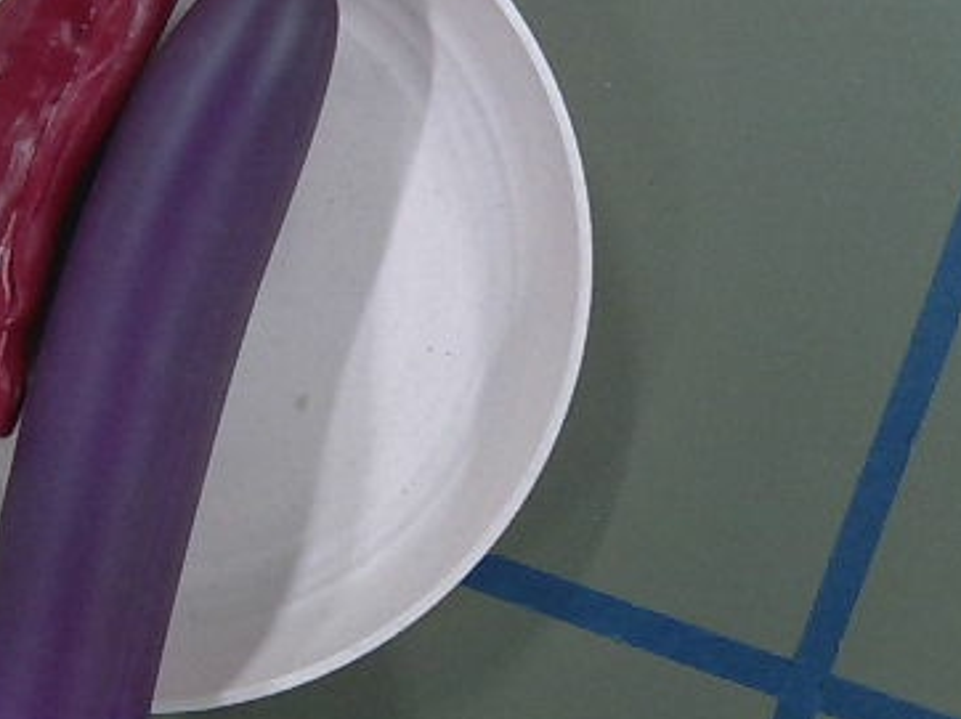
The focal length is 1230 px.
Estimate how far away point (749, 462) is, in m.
0.301
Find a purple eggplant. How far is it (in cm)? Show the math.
Pixel: (189, 197)
Edges: (16, 442), (200, 491)
Size in the image = sqrt((200 - 16)**2 + (491 - 442)**2) = 190 px
True size ~ 3.9 cm
Depth = focal length * true size / size in the image = 1230 * 3.9 / 190 = 25.2 cm
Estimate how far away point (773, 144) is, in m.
0.300
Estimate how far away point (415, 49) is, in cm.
28.4
